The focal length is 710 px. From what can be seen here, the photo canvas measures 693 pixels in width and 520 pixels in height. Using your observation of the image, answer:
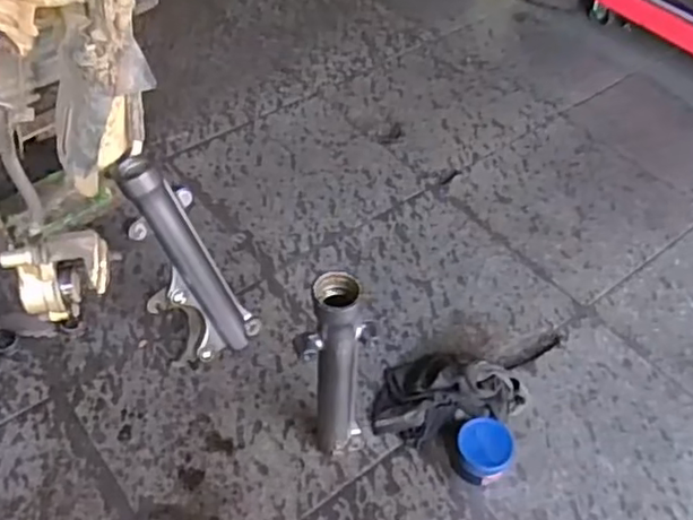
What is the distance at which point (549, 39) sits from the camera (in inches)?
53.79

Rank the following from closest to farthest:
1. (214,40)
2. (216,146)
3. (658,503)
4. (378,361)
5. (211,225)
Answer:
(658,503), (378,361), (211,225), (216,146), (214,40)

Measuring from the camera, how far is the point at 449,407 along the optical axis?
79.7cm

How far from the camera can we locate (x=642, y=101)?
125.8 cm

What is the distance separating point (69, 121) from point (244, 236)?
0.342 m

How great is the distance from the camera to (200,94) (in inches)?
47.28

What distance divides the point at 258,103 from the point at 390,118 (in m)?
0.224

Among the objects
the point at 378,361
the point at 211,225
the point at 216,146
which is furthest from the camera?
the point at 216,146

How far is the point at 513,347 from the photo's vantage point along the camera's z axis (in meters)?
0.889

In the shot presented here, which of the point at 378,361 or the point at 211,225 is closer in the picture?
the point at 378,361

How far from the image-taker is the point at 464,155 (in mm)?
1128

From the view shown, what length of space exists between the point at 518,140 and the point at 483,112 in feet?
0.281

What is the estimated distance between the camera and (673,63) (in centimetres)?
130.2

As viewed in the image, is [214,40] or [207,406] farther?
[214,40]

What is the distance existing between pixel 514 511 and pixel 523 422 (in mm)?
106

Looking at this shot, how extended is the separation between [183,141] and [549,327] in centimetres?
62.4

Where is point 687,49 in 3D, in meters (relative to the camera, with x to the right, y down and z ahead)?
(0.615, -0.380, 1.275)

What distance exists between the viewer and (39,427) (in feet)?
2.623

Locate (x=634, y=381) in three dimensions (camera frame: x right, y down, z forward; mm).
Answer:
(350, 148, 861)

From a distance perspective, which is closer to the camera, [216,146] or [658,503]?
[658,503]

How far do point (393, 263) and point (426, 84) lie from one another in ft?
1.398

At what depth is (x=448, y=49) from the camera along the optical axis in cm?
131.9

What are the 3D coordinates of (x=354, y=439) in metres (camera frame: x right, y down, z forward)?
(0.009, 0.198, 0.783)
